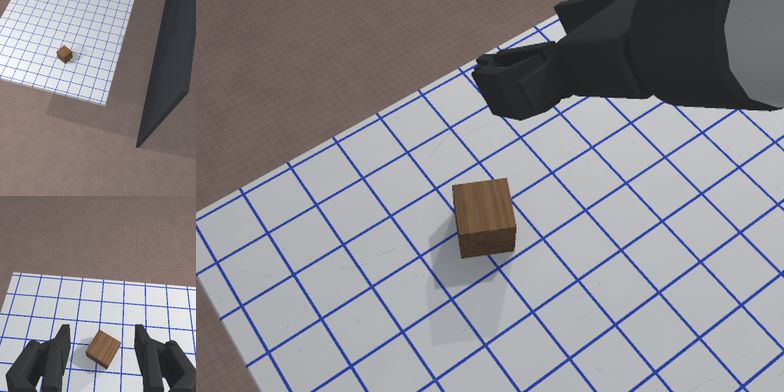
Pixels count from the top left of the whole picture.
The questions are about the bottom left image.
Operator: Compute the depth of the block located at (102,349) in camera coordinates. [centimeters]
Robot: 44.9 centimeters.
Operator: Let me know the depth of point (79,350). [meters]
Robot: 0.501 meters.
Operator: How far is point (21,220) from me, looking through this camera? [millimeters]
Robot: 1504 millimeters.
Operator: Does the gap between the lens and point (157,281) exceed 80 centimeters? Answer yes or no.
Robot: Yes.
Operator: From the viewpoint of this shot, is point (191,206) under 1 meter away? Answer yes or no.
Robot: No.
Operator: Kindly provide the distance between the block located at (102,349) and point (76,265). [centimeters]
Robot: 95.6 centimeters.
